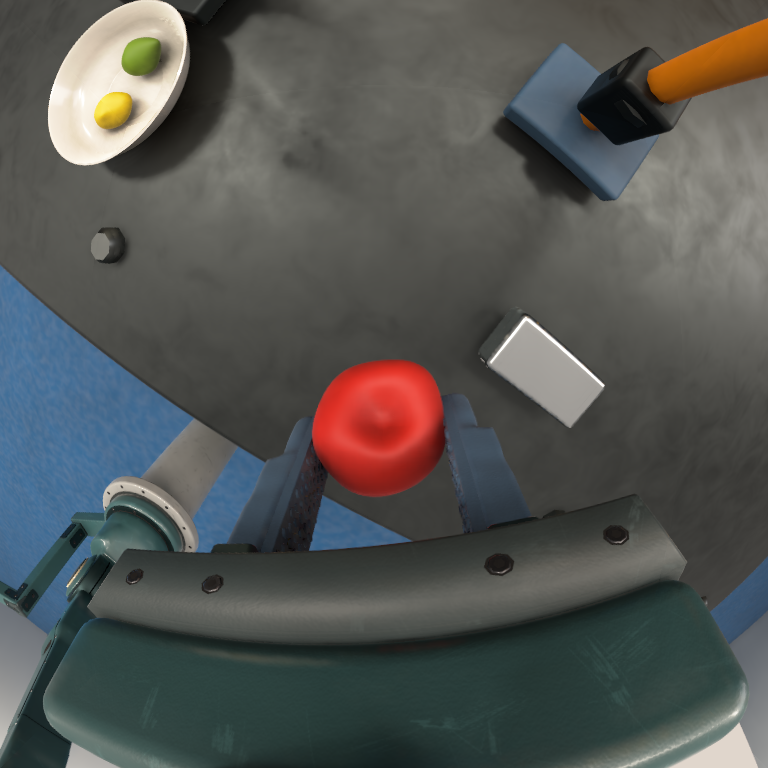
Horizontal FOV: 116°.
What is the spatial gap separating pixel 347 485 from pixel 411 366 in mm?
47

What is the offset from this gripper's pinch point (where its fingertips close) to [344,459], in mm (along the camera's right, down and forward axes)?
(-12, 7, -34)

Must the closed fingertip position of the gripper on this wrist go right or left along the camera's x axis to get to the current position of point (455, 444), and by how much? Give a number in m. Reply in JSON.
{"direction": "right", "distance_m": 0.022}

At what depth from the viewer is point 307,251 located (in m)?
0.344

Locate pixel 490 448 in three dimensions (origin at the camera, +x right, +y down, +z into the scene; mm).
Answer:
(31, 19, 105)

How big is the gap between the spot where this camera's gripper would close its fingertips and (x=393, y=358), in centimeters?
23.7

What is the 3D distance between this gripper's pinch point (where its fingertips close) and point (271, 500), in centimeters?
6.2

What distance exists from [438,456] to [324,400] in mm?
44

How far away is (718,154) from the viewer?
10.66 inches

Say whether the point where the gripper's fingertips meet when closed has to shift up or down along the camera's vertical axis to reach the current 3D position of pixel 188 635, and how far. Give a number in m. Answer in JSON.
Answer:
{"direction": "down", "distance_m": 0.025}

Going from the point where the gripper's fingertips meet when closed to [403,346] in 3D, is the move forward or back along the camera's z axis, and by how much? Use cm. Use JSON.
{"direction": "forward", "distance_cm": 22.7}

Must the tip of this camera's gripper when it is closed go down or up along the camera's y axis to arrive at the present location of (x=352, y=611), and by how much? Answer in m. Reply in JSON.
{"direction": "down", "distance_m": 0.017}

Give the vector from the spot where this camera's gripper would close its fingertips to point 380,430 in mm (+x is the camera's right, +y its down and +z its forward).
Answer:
(-1, -2, -27)

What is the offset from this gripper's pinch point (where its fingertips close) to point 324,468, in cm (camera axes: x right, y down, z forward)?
(-2.2, 1.4, -1.3)

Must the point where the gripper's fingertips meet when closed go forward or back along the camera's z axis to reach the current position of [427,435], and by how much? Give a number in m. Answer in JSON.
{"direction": "back", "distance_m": 0.030}

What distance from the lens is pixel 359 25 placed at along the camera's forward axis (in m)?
0.252

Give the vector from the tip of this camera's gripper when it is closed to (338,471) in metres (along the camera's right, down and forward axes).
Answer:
(-0.015, 0.012, -0.029)

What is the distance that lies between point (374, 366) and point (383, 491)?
0.043m

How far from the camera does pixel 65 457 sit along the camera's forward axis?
1595 millimetres

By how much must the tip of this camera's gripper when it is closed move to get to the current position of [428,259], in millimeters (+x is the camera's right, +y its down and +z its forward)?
(42, -135, 194)
